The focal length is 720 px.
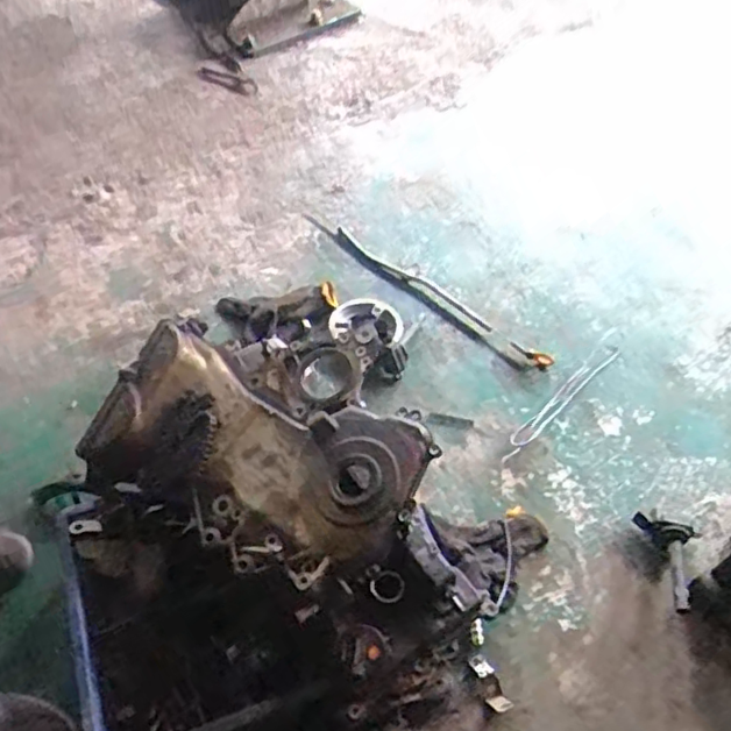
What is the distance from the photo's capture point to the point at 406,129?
5.015 ft

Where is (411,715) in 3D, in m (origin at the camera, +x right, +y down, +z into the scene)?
(0.054, 0.411, 0.840)

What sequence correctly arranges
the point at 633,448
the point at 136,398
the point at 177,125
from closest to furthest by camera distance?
the point at 136,398 < the point at 633,448 < the point at 177,125

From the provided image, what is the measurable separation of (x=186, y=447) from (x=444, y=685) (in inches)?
16.51

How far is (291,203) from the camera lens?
1427 mm

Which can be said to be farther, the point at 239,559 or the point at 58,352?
the point at 58,352

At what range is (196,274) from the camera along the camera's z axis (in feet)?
4.204

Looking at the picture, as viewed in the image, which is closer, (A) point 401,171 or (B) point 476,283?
(B) point 476,283

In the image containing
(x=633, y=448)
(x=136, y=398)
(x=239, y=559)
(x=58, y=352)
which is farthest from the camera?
(x=58, y=352)

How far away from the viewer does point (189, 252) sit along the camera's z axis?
1.321 metres

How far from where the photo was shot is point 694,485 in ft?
3.338

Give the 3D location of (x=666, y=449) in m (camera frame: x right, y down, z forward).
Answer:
(0.435, 0.122, 1.034)

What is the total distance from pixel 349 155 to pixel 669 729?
1.175 metres

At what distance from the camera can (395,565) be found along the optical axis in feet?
2.497

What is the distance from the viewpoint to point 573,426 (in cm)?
106.1

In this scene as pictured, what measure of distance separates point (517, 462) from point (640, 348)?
26.3 cm

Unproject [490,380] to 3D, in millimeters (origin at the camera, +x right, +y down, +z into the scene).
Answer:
(196, 23, 1121)

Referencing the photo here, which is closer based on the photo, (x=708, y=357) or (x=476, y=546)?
(x=476, y=546)

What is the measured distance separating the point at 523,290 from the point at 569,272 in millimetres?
83

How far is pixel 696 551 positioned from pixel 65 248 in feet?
3.758

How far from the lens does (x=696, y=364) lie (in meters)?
1.142

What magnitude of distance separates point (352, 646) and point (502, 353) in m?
0.561

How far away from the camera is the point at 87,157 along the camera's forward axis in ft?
4.802
